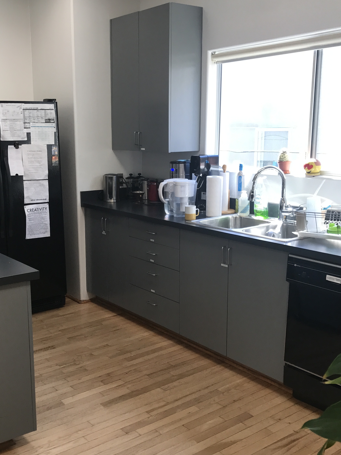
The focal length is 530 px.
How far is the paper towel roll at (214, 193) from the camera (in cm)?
377.2
